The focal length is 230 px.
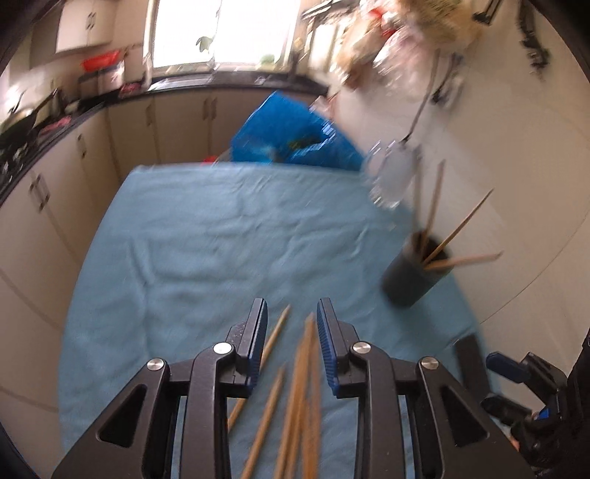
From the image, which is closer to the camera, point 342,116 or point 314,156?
point 314,156

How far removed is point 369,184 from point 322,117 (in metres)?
0.345

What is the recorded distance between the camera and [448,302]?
1.129 ft

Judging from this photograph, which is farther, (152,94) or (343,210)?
(152,94)

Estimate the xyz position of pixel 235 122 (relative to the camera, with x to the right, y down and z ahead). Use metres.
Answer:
(-0.353, -0.764, 1.207)

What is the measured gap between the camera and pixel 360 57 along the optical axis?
63.1cm

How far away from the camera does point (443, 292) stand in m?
0.358

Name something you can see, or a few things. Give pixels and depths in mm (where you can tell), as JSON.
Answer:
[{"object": "clear glass mug", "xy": [391, 177]}, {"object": "white wall", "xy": [516, 184]}, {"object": "dark cup", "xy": [409, 276], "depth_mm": 277}, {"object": "blue plastic bag", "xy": [295, 136], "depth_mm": 746}, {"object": "blue cloth", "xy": [221, 236], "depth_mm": 352}]

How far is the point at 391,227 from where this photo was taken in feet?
1.495

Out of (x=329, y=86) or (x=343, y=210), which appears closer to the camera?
(x=343, y=210)

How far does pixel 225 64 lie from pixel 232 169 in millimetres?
1576

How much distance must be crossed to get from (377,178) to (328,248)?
242 mm

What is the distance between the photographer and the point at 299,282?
323mm

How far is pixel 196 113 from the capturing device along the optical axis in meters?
1.097

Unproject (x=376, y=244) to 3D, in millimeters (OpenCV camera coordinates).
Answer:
(158, -4, 408)

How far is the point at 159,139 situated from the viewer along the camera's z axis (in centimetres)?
114.3

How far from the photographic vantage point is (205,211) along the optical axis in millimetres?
382

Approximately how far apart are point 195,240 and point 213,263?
56mm
